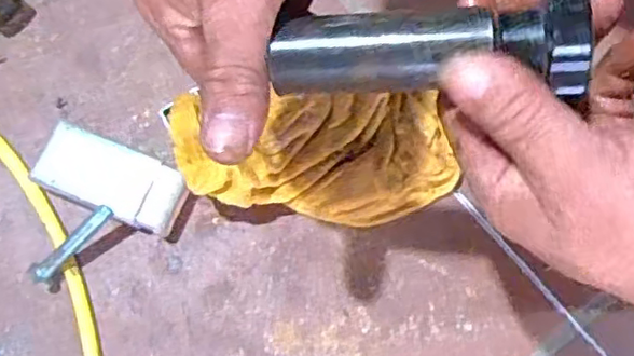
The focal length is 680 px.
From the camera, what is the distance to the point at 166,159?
17.25 inches

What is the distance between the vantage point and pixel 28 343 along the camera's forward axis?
417 mm

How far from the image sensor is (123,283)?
425 mm

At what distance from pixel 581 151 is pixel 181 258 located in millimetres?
282

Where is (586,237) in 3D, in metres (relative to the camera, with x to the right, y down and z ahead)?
(0.085, 0.019, 0.213)

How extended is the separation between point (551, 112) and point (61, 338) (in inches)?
12.92

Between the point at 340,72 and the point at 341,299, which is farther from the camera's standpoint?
the point at 341,299

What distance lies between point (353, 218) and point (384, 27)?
0.651 ft

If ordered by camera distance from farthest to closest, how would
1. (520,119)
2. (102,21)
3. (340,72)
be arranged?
1. (102,21)
2. (340,72)
3. (520,119)

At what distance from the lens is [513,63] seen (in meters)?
0.225

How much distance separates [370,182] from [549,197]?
0.208 meters

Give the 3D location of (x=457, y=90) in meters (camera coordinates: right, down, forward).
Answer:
(0.048, -0.030, 0.230)

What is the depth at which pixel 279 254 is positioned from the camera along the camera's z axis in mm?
432

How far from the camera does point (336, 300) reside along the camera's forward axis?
42.4cm

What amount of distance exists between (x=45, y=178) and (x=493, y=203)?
0.287m

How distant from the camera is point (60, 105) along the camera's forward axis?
45.3cm

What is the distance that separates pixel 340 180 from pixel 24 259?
0.674 feet

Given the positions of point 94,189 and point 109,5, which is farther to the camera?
point 109,5

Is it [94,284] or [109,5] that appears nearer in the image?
[94,284]

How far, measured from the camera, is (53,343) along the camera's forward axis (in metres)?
0.416

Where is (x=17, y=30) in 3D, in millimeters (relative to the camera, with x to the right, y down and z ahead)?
(-206, -101, 464)

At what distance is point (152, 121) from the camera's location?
45.0 cm

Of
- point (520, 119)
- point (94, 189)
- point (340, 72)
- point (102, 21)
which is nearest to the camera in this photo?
point (520, 119)
